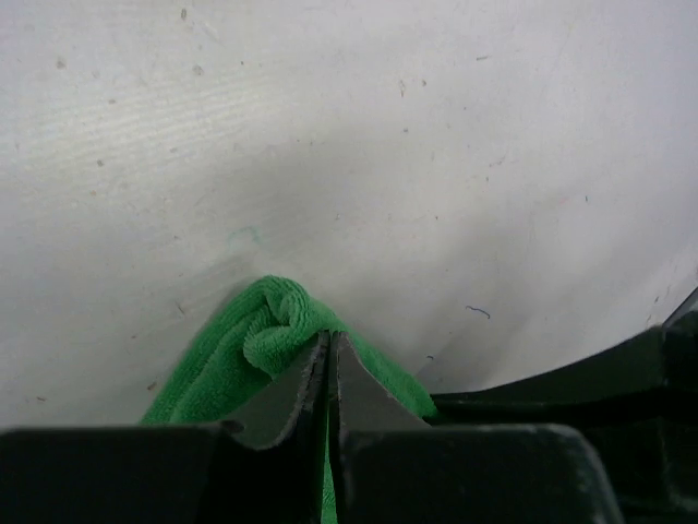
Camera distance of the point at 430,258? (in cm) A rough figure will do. ~23 cm.
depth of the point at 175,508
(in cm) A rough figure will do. ~3 cm.
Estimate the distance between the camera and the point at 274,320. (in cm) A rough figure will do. ~16 cm.
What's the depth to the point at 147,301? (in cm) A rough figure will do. ~15 cm.
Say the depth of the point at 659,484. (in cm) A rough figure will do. ~11 cm.
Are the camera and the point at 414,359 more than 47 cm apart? No.
